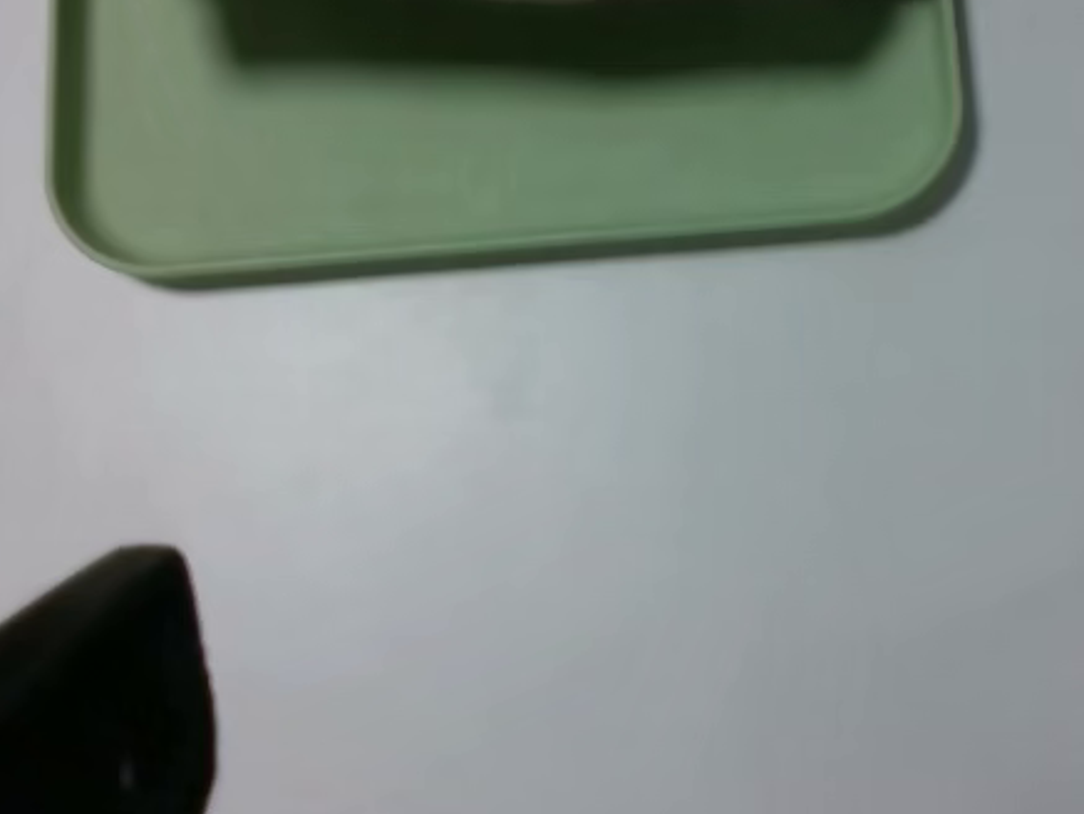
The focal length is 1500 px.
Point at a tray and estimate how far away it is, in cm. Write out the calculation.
Position in the image: (254, 125)
Endpoints: (53, 126), (958, 140)
Span in pixels = sqrt((958 - 53)**2 + (140 - 126)**2) = 905 px
Physical span ~ 25.9 cm
Distance = focal length * physical span / span in pixels = 1500 * 25.9 / 905 = 42.9 cm
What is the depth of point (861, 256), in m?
0.42
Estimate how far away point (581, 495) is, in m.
0.41
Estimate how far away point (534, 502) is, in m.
0.41
